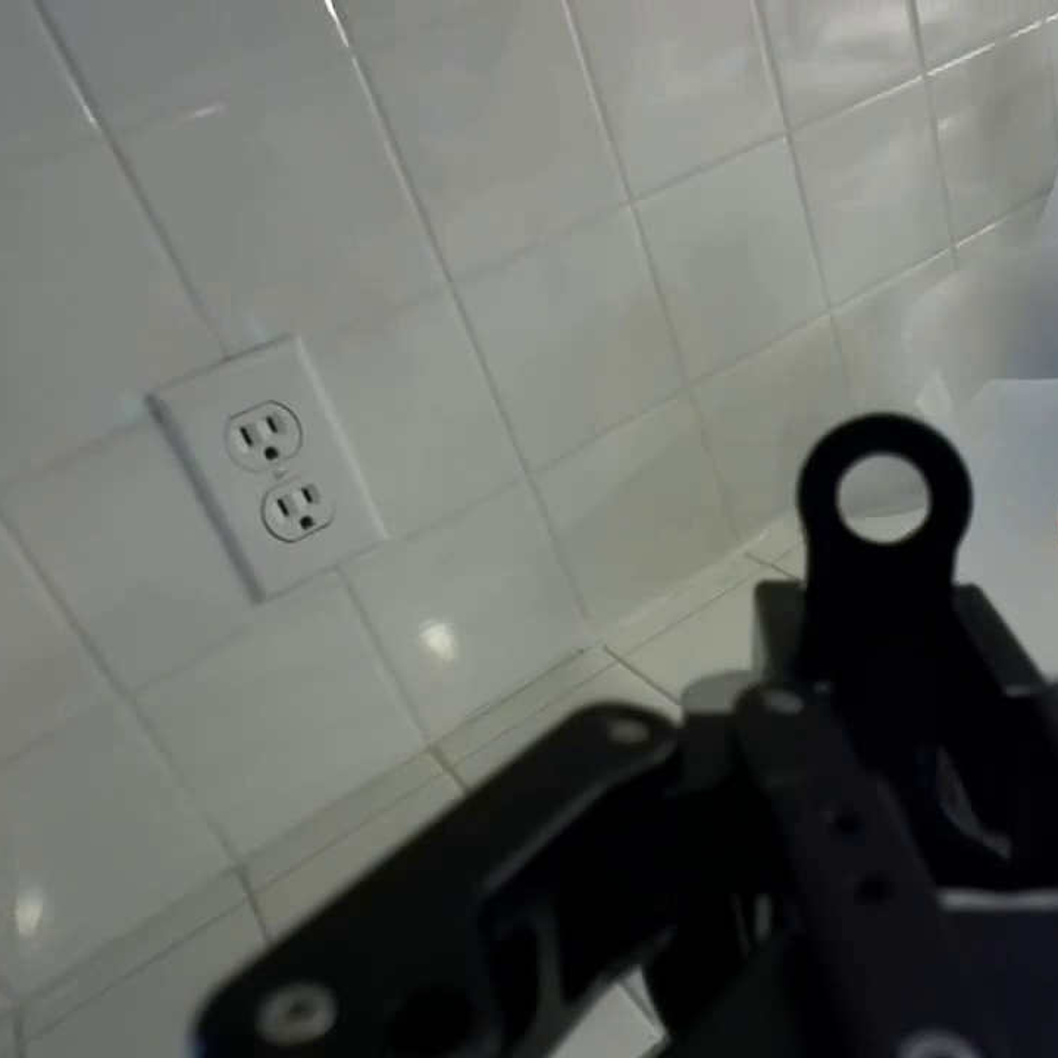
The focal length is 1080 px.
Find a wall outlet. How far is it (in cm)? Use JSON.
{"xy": [243, 413], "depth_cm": 49.6}
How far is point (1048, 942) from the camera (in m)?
0.09
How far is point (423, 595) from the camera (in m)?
0.58
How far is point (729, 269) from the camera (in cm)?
62.9
